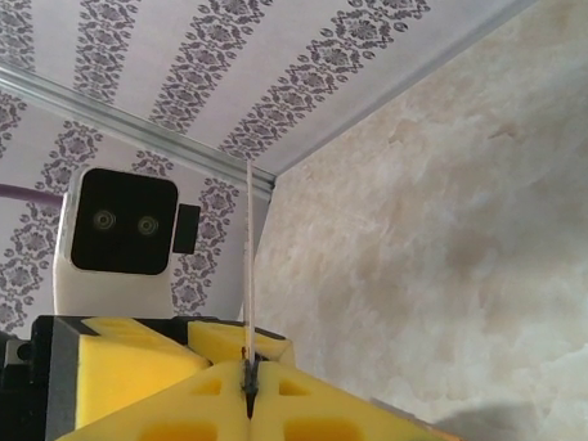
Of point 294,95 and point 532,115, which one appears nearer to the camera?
point 532,115

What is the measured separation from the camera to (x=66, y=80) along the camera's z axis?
0.80 meters

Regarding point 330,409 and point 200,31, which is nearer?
point 330,409

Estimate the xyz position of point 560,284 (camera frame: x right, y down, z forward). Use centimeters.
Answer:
(15.2, 3.7, 30.5)

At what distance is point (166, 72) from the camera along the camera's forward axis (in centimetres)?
71.8

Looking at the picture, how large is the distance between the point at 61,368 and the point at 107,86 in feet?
2.41

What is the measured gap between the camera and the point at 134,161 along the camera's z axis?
0.87 m

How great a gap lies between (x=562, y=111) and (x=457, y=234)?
112mm

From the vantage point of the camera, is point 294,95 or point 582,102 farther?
point 294,95

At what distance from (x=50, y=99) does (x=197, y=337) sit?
0.79 metres

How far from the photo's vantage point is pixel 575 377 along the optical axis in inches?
10.93

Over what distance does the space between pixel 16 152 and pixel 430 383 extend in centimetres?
73.4

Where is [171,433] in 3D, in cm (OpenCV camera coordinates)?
(-1.7, 3.0, 7.1)

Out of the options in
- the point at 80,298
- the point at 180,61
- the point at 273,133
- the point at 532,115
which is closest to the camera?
the point at 80,298

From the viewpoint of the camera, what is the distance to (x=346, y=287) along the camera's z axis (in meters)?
0.53

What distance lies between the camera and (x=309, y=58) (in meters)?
0.61

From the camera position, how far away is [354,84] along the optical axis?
0.64 meters

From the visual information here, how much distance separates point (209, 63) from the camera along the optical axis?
67.3cm

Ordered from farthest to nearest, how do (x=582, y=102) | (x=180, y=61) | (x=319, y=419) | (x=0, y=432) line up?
(x=180, y=61)
(x=582, y=102)
(x=0, y=432)
(x=319, y=419)

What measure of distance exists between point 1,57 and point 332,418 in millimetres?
910

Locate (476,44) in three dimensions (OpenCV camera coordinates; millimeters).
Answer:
(166, -161, 469)

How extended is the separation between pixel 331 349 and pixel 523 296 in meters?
0.23

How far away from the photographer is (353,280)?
52.0 cm
